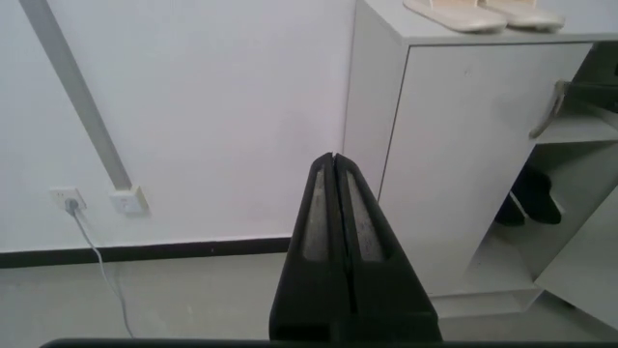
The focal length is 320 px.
how far away is the dark slippers at [533, 197] from the camera in this shot
Tell me briefly. Answer: Roughly 82.0 cm from the viewpoint.
Judge whether the spot at pixel [560, 130] lies more than 27 cm away from the camera. (yes/no) Answer: yes
I'm trying to tell which is farther from the camera, the spot at pixel [435, 108] or the spot at pixel [309, 58]. Tell me briefly. Answer: It would be the spot at pixel [309, 58].
